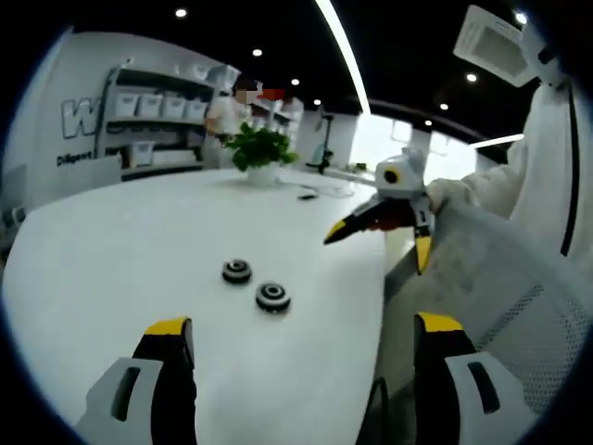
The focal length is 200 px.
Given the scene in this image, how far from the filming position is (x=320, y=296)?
0.264 metres

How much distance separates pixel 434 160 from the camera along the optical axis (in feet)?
13.927

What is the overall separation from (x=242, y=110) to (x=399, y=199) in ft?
5.566

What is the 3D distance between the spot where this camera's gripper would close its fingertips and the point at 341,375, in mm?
98

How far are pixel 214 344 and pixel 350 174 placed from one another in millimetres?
3885

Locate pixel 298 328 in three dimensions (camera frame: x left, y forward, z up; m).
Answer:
(0.002, 0.203, -0.114)

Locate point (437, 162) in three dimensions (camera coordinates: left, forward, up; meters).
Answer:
(-3.713, 4.208, 1.764)

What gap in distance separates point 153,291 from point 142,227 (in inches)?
9.25

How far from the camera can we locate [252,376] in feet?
0.445

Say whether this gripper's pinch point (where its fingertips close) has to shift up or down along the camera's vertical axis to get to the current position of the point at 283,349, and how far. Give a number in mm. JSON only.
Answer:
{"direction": "down", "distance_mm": 65}

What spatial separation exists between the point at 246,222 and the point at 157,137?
2656mm

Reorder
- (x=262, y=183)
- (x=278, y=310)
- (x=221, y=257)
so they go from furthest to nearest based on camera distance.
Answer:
(x=262, y=183) > (x=221, y=257) > (x=278, y=310)

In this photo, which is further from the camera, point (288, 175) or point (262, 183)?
point (288, 175)

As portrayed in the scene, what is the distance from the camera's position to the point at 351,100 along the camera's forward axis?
14.210 ft

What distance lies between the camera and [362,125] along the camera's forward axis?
480.1 cm

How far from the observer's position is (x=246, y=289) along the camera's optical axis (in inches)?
9.88

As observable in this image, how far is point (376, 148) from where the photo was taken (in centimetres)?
481.3

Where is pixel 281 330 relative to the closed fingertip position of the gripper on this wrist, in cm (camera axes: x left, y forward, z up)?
(2.5, 8.1, -5.5)

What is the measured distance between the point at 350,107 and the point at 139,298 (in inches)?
237.03

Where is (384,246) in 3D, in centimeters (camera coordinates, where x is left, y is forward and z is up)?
(-21.7, 47.7, -4.8)

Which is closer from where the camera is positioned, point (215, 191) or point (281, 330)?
point (281, 330)

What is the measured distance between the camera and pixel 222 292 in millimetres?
235

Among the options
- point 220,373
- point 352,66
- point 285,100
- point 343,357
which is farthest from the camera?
point 285,100

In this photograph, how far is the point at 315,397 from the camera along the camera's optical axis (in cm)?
12.5

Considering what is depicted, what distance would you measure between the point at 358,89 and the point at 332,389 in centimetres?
431.8

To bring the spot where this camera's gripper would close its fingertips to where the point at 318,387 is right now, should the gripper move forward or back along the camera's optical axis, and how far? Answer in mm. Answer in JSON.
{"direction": "forward", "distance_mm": 20}

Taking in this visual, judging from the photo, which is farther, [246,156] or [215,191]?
[246,156]
